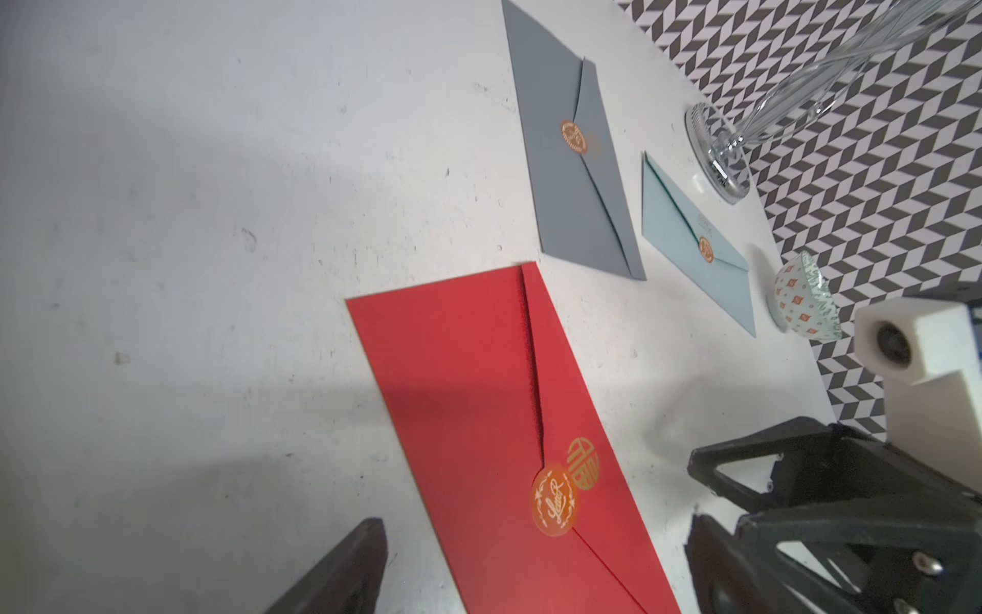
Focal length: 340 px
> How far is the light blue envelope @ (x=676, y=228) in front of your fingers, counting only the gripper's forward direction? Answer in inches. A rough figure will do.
Approx. 12 inches
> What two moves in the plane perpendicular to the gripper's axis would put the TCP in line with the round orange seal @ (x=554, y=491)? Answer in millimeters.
17 millimeters to the right; 62 millimeters down
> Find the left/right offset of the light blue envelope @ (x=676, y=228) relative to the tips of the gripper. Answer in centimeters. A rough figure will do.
17 centimeters to the right
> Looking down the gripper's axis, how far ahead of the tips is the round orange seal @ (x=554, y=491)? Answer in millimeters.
Approx. 61 millimeters
